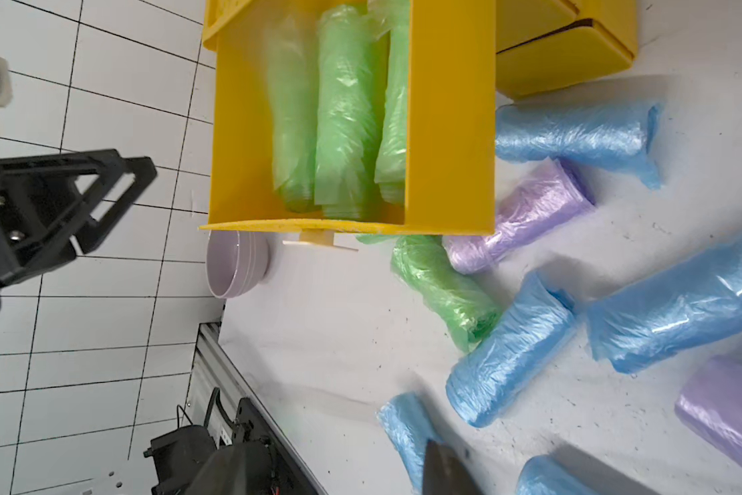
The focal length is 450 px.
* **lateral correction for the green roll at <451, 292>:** right by 90 mm
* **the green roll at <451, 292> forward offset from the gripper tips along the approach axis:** 224 mm
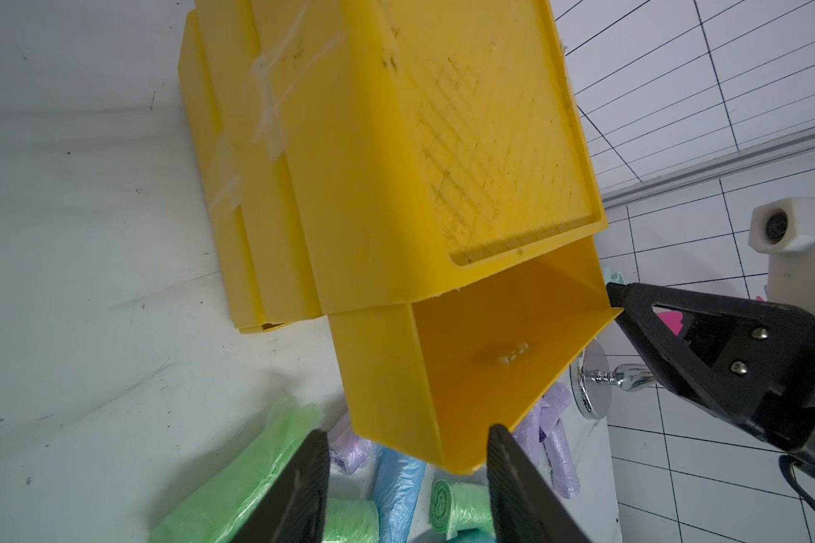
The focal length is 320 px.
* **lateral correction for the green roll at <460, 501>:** right by 63 mm
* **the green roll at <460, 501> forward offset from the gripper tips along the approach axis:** 131 mm
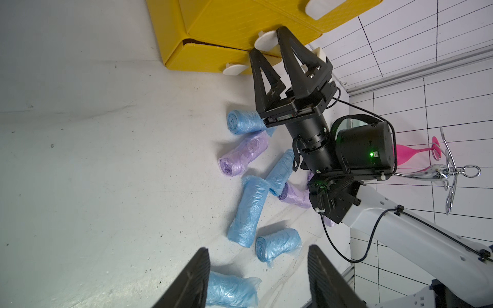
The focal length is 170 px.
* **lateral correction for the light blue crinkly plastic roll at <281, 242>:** right by 55 mm
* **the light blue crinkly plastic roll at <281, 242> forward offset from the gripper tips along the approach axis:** 172 mm
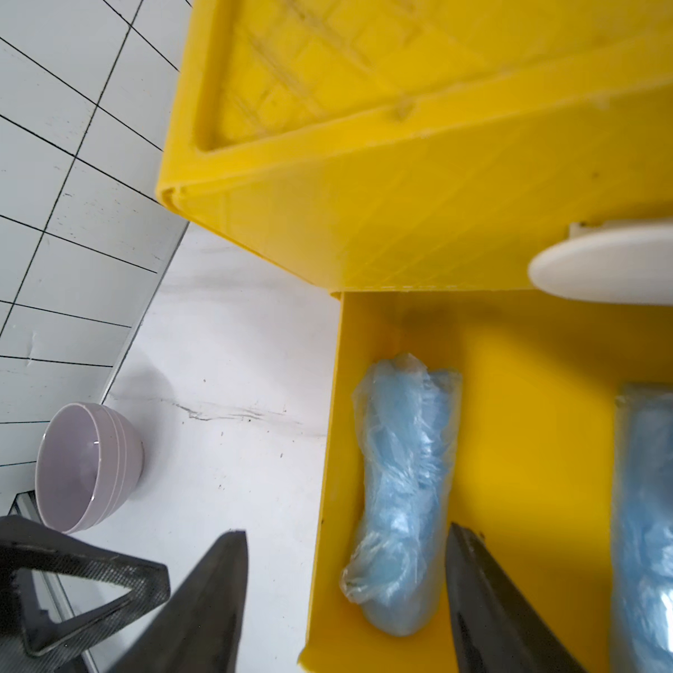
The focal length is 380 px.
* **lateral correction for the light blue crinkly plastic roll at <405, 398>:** right by 24 mm
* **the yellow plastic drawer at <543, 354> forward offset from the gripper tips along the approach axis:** 89 mm
